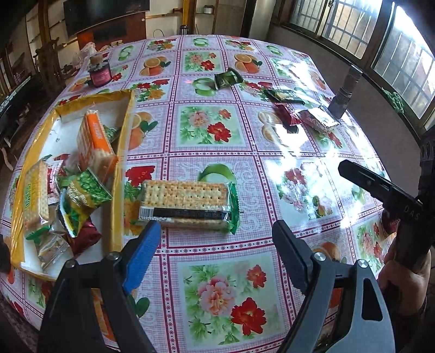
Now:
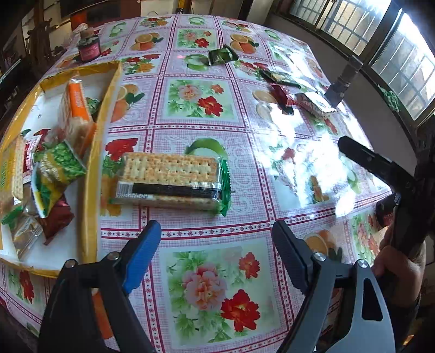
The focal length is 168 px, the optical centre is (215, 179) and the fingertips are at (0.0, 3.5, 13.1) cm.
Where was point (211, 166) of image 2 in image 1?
[221, 191]
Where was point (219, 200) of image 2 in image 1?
[229, 221]
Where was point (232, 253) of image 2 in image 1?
[241, 266]
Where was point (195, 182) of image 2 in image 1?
[207, 206]
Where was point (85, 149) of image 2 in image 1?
[108, 177]
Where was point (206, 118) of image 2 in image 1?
[216, 144]
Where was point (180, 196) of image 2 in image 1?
[195, 218]
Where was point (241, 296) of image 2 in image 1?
[249, 303]
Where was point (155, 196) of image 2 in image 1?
[173, 219]
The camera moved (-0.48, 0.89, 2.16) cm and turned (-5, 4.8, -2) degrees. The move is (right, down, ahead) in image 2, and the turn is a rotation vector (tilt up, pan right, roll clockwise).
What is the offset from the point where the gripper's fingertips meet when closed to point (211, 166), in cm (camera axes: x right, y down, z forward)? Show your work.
Match in image 1: (221, 191)
Lens distortion: small
Without the rotation = (221, 191) rotated by (5, -4.8, 2) degrees = (207, 176)
Parallax in y = 176 - 166 = 10 px
Pixels from centre = 176 - 179 = -3 px
Depth = (focal length · move down - pixels from centre · move ahead) / parallax = (168 · 0.89 - (-3) · 2.16) / 10 = (149.52 - (-6.48)) / 10 = 156 / 10 = 15.6 cm
Right of the camera = (x - centre x) · depth / focal length = (211 - 215) · 15.6 / 168 = -0.4 cm
Down from the camera = (y - centre y) · depth / focal length = (166 - 179) · 15.6 / 168 = -1.2 cm
Offset = (right, down, depth) - fingertips = (-0.4, -1.2, 15.6) - (0.0, 3.5, 13.1) = (-0.4, -4.7, 2.5) cm
Between the fingers? no
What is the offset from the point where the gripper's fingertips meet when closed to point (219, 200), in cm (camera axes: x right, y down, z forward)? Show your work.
Match in image 1: (229, 221)
Lens distortion: small
Without the rotation = (229, 221) rotated by (5, -4.8, 2) degrees = (214, 206)
Parallax in y = 206 - 200 = 6 px, too small to triangulate
Depth ≈ 13.9 cm
Right of the camera = (x - centre x) · depth / focal length = (219 - 215) · 13.9 / 168 = 0.3 cm
Down from the camera = (y - centre y) · depth / focal length = (200 - 179) · 13.9 / 168 = 1.7 cm
Offset = (right, down, depth) - fingertips = (0.3, 1.7, 13.9) - (0.0, 3.5, 13.1) = (0.3, -1.8, 0.8) cm
Between the fingers? maybe
